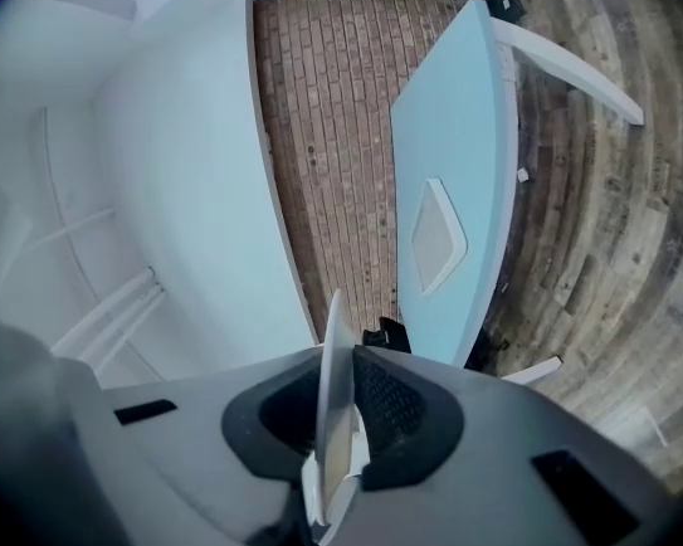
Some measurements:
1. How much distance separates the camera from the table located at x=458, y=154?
32.2cm
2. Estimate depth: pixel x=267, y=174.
92.0cm
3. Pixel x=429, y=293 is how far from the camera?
64.9cm
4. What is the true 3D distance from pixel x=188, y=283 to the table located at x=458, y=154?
192.8cm
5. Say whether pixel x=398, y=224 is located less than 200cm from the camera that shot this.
yep
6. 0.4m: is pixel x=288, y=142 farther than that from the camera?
yep
